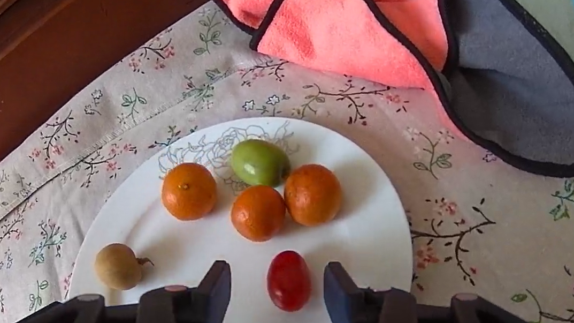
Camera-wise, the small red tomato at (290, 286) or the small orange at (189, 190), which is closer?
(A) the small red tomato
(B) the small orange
A
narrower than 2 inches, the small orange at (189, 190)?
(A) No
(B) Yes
B
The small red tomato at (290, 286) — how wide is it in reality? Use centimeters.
2.0 centimeters
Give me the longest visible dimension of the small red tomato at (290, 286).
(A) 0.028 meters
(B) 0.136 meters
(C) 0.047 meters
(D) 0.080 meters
A
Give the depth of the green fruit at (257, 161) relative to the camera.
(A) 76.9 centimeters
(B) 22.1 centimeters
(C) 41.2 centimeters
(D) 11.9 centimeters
B
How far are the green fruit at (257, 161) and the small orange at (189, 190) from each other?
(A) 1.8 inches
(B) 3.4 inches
A
